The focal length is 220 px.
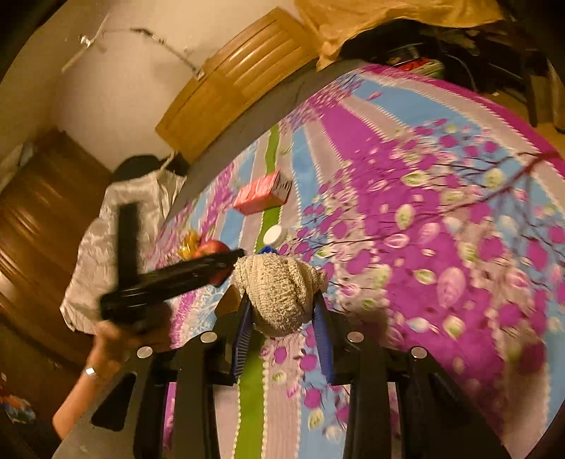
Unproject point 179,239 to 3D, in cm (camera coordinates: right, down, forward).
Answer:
(-37.1, -0.5, 73.3)

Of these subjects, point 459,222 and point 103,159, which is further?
point 103,159

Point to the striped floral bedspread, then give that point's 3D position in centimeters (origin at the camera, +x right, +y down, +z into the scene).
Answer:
(441, 247), at (13.0, 0.5, 14.2)

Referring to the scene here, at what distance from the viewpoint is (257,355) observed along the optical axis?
217 millimetres

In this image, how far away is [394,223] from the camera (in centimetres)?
18.9

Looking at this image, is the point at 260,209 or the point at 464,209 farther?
the point at 260,209

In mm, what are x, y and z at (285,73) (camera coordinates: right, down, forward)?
(29, -1188, 1207)

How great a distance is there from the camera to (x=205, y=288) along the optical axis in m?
0.39

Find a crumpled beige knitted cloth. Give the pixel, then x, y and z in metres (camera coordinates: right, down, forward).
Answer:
(278, 297), at (-0.001, 0.028, 0.106)

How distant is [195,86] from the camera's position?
1282 millimetres

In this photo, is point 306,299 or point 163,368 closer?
point 163,368

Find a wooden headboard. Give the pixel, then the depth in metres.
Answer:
[239,78], 1.244 metres

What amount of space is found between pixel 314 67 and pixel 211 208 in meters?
1.03

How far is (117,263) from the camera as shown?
0.447 feet

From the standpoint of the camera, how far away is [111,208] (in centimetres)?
138.3

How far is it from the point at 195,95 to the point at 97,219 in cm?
131.7

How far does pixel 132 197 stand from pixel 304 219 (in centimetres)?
168.0

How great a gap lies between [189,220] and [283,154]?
468mm

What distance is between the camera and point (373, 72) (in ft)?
1.44

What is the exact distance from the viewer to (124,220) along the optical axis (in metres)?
0.14
